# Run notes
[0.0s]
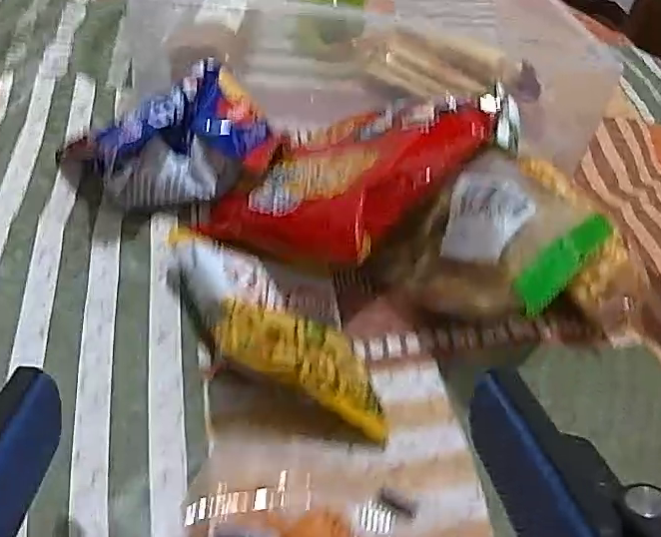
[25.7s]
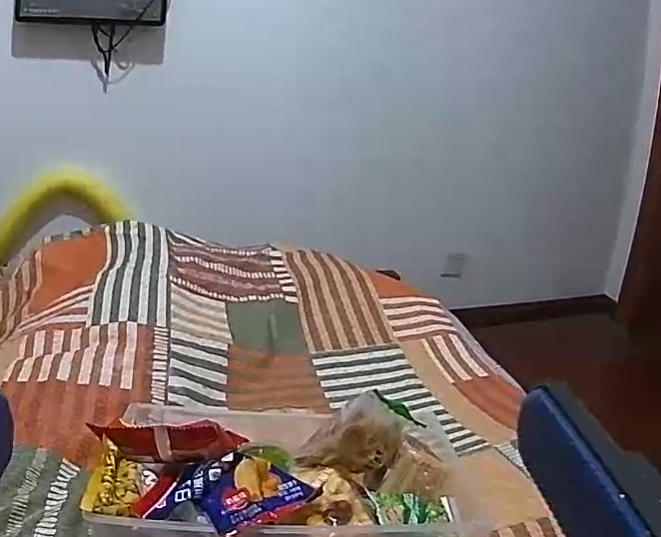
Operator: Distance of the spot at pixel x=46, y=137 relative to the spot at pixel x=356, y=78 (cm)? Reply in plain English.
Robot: Estimated: 90.0 centimetres.
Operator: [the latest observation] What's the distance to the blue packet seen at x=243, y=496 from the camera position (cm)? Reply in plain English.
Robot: 34.7 centimetres or so.
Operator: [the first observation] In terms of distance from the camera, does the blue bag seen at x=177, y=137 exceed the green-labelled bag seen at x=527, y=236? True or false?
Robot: true
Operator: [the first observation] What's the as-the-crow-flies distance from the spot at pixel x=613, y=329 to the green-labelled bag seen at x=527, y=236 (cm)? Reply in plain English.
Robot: 9.7 centimetres
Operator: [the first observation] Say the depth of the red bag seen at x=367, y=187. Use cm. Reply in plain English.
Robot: Roughly 20.0 centimetres.
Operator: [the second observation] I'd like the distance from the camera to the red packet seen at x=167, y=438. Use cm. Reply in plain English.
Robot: About 38.6 centimetres from the camera.
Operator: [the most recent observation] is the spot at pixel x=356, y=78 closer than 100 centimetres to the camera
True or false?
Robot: false
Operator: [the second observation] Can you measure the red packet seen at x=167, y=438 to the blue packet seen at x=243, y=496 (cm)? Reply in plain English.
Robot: Straight line: 7.1 centimetres.
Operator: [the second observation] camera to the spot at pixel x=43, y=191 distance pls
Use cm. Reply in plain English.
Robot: 151.1 centimetres.
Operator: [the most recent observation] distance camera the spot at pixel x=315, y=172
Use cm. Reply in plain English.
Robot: 180.7 centimetres.
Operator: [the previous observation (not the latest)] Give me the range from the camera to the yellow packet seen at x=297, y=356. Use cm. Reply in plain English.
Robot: About 18.1 centimetres.
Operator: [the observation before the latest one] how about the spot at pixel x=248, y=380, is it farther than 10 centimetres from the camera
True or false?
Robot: true
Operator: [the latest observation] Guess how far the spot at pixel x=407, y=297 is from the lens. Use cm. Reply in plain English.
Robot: The camera is 93.3 centimetres from the spot at pixel x=407, y=297.
